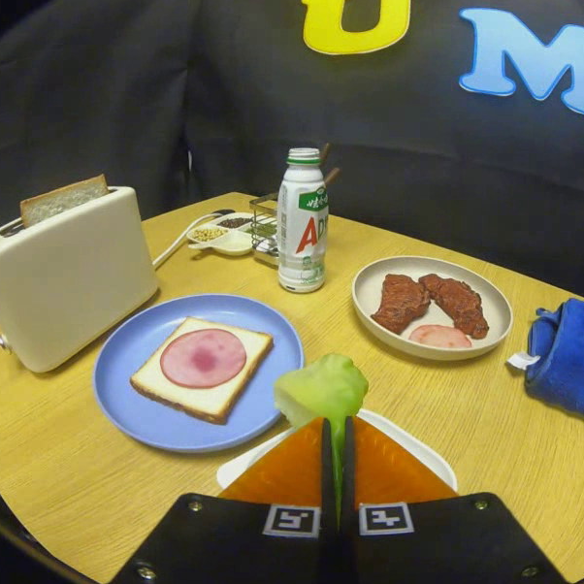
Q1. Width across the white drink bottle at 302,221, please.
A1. My estimate is 61 millimeters.

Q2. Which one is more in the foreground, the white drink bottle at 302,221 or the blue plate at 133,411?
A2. The blue plate.

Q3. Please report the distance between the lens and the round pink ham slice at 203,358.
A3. Close to 263 millimeters.

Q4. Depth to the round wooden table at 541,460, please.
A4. Looks like 188 millimeters.

